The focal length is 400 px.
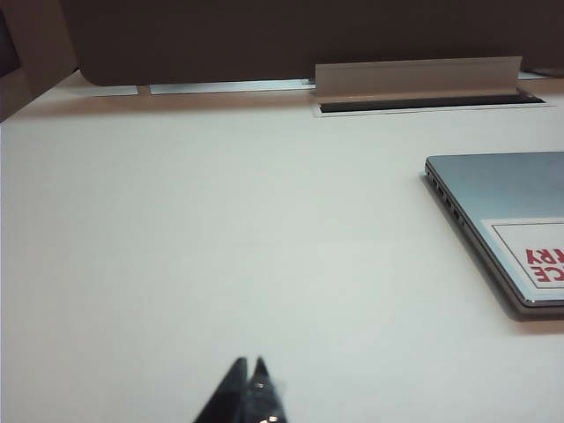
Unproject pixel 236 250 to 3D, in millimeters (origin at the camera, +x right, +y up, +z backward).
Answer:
(-47, -34, -355)

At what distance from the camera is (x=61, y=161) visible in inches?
20.44

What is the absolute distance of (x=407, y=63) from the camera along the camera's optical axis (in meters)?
0.703

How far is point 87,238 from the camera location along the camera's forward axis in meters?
0.376

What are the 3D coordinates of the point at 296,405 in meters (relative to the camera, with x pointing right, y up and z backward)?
(0.004, -0.111, -0.231)

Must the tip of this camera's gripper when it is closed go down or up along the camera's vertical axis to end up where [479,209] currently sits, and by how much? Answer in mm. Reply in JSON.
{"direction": "up", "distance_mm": 41}

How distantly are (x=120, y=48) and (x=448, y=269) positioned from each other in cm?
65.0

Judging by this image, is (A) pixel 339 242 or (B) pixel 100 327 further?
(A) pixel 339 242

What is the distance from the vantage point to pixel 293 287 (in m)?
0.313

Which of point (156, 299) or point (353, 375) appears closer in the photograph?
point (353, 375)

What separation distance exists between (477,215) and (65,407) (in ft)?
1.112

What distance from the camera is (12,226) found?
397 millimetres

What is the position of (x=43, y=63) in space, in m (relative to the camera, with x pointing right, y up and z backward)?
(-1.360, 0.822, -2.218)

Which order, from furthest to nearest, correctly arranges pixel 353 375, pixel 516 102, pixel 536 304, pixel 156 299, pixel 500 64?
1. pixel 500 64
2. pixel 516 102
3. pixel 156 299
4. pixel 536 304
5. pixel 353 375

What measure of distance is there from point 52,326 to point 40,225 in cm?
15.1

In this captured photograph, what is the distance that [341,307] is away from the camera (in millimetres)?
295

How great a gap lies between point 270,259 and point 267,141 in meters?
0.258

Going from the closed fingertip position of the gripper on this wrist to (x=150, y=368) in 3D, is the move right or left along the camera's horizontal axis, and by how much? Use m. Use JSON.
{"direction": "left", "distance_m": 0.079}

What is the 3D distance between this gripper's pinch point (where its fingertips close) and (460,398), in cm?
18.8

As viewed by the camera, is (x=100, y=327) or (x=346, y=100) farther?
(x=346, y=100)

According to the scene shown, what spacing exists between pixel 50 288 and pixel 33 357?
6.9cm

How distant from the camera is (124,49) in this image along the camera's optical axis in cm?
69.7

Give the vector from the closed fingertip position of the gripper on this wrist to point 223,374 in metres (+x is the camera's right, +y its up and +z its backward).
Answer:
(-0.032, -0.063, -0.156)

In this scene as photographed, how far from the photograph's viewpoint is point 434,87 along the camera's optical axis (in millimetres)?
727

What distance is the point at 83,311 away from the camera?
11.77 inches

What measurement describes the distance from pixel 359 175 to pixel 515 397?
28.2 cm

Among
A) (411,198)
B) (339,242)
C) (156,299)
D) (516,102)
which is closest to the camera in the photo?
(156,299)
